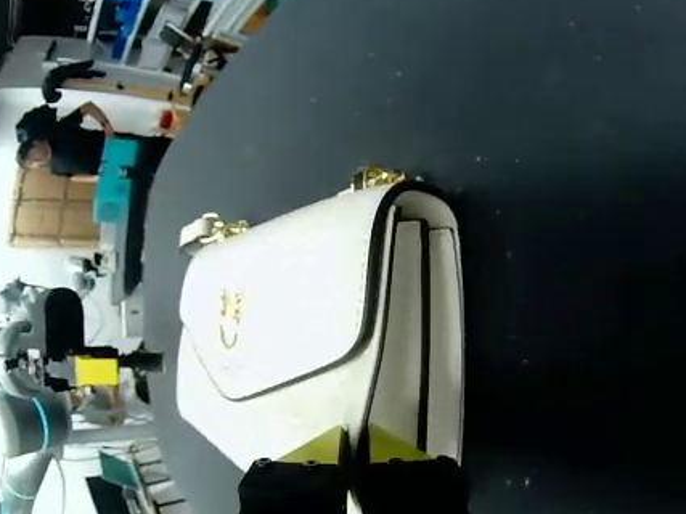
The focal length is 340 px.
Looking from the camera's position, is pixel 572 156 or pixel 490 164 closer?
pixel 572 156

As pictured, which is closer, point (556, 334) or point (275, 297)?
point (556, 334)

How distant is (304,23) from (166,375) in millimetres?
546

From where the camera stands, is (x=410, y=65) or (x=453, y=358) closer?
(x=453, y=358)

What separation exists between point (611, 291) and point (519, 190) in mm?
50

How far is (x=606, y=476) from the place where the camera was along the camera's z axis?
7.0cm

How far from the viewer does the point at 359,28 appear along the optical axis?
0.643 ft

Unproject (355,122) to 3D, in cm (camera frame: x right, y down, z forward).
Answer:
(0.7, -7.8, 18.6)

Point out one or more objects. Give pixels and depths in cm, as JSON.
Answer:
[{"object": "bag", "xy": [304, 317], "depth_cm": 11.7}]

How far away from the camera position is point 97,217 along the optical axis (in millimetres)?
1319

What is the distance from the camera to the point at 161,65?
2.69 m

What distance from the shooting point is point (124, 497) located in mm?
2015

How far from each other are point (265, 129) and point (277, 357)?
214 mm

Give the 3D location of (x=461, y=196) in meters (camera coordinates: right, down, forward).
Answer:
(0.048, -0.025, 0.132)

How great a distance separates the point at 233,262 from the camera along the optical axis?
16.6 cm

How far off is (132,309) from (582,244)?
9.637 ft

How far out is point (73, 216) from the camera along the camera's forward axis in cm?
233.7

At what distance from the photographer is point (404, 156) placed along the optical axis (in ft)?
0.52
